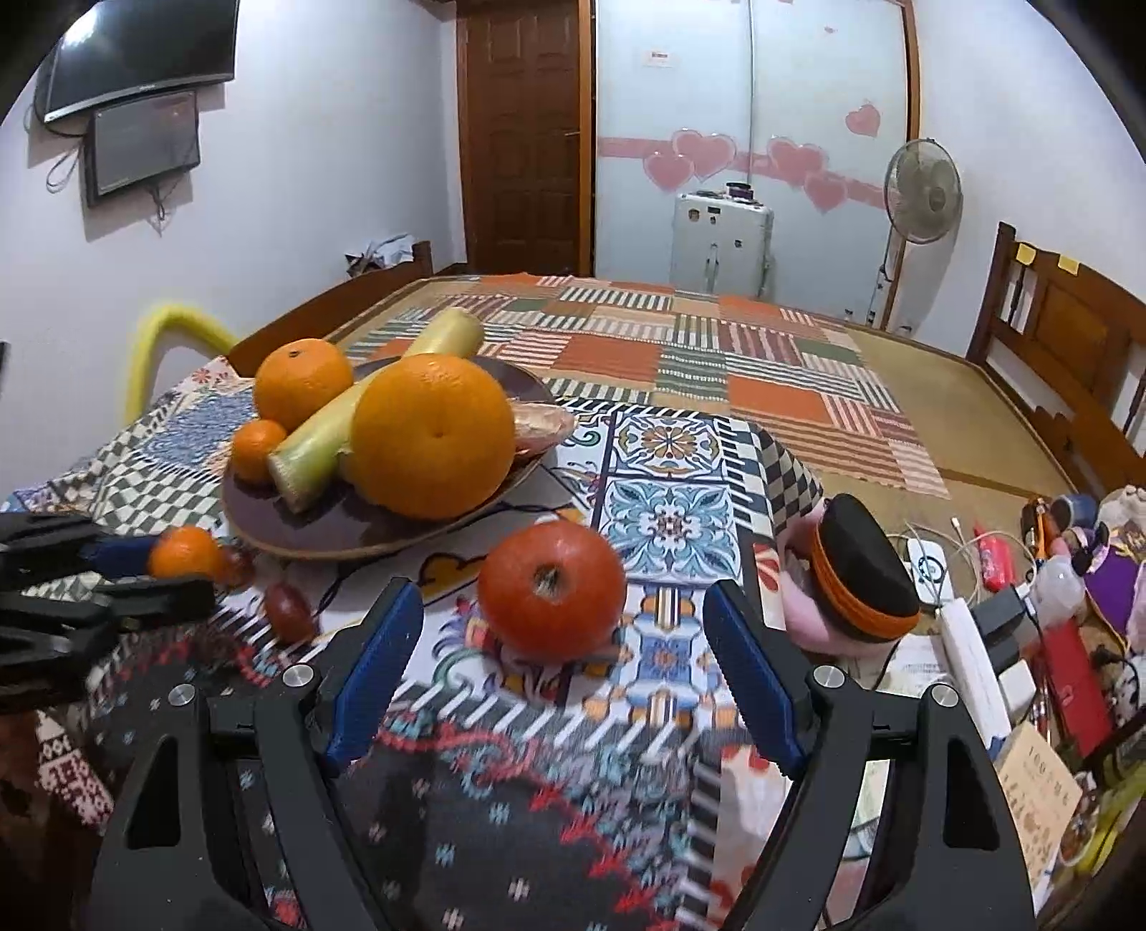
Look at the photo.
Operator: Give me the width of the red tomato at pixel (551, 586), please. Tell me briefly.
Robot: To grasp the red tomato at pixel (551, 586), the gripper must open about 0.044 meters.
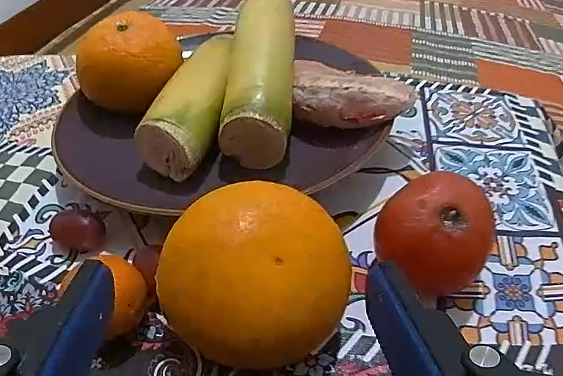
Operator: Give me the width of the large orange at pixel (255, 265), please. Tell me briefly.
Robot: To grasp the large orange at pixel (255, 265), the gripper must open about 0.060 meters.
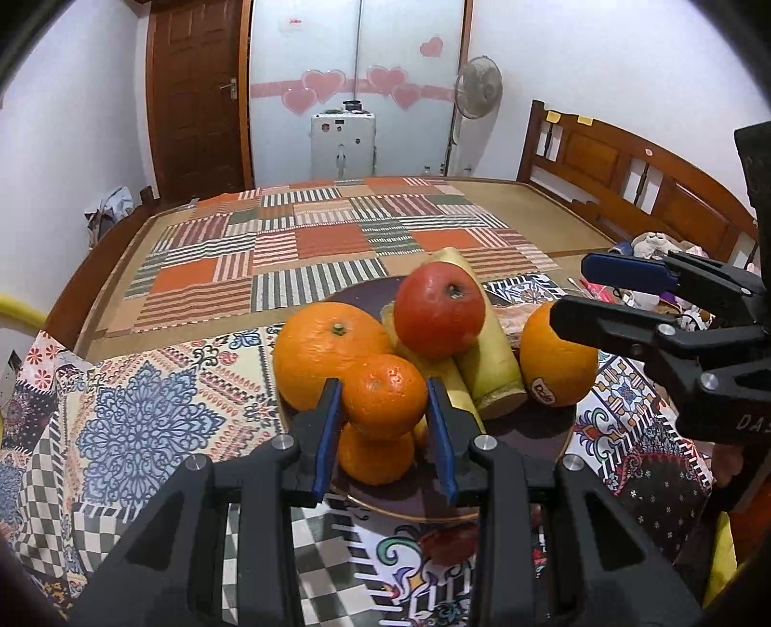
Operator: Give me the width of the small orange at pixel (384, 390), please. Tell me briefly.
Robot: To grasp the small orange at pixel (384, 390), the gripper must open about 0.031 meters.
